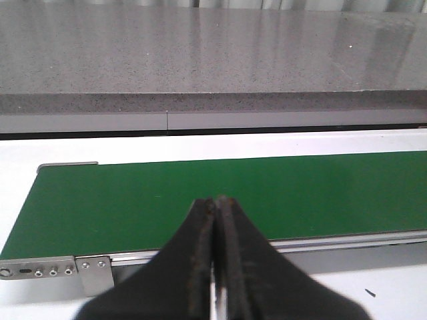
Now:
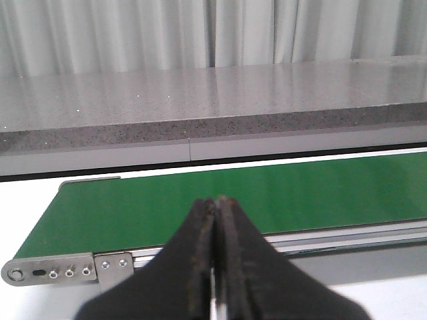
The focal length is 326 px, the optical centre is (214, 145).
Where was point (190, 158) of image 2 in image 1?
[167, 127]
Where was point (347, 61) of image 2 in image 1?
[337, 15]
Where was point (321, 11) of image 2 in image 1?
out of view
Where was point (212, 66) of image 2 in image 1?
[196, 6]
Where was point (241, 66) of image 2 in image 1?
[227, 9]
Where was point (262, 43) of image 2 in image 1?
out of view
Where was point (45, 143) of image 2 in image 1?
[19, 107]
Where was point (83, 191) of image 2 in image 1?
[62, 178]
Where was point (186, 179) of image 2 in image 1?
[161, 170]
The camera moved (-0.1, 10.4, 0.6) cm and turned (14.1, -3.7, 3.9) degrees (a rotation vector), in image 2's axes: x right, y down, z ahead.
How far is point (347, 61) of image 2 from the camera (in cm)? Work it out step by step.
Same point in image 1: (337, 15)
Lens distortion: small
With the camera's turn undone = (337, 15) rotated by (-14.1, 3.7, -3.9) degrees = (346, 91)
Shift in y = 91 - 61 = 30 px
Pixels from centre = 91 - 145 = -54 px
Depth = (focal length · move down - pixels from centre · move ahead) / shift = (326 · 10.4 - (-54) · 0.6) / 30 = (3390.4 - (-32.4)) / 30 = 3422.8 / 30 = 114.1 cm
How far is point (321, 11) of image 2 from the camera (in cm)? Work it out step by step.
Same point in image 1: out of view, so can't triangulate
Depth ≈ 110.3 cm
